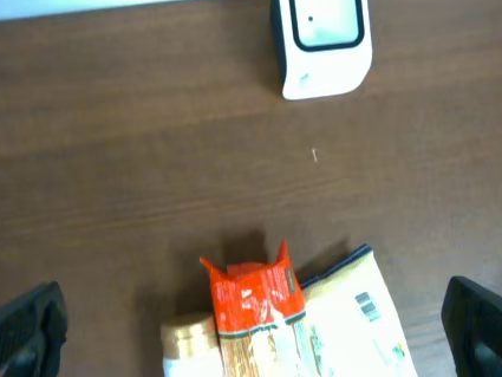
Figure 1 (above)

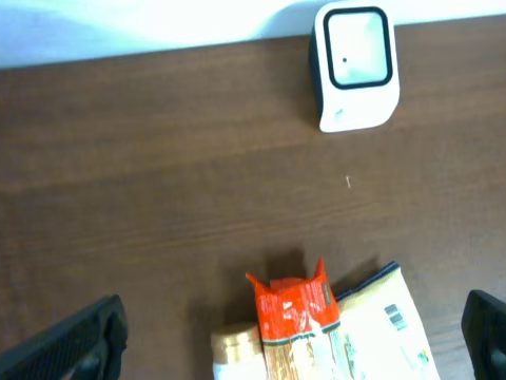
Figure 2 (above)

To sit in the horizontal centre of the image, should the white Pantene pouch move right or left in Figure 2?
Left

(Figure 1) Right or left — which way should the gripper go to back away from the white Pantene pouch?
Left

